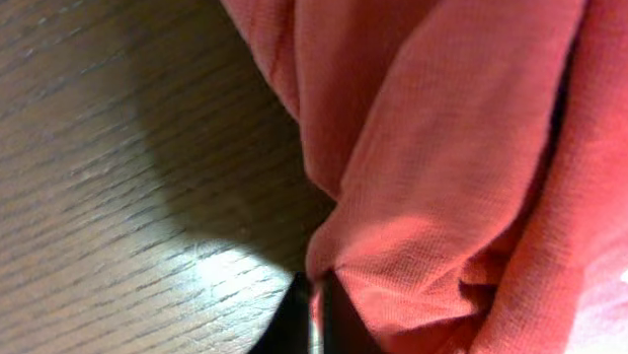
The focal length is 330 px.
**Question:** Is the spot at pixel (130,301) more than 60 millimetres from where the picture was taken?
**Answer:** yes

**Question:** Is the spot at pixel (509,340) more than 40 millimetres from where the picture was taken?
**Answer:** yes

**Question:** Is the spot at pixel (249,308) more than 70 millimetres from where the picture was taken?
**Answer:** yes

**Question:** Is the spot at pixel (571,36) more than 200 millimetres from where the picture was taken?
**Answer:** no

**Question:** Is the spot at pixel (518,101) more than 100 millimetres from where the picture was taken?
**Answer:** no

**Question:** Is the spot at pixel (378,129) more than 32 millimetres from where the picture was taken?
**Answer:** yes

